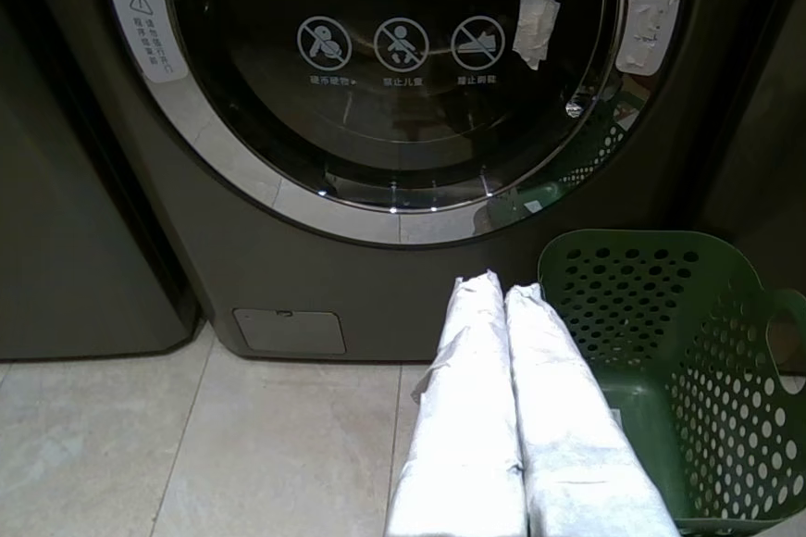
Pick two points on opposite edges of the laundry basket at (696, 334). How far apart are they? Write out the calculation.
Physical span: about 36.5 cm
Edges: (637, 231), (798, 511)
Apparent span = sqrt((798 - 637)^2 + (511 - 231)^2) = 323 px
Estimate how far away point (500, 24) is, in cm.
57.3
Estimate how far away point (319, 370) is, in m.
1.018
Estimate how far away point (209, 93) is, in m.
0.609
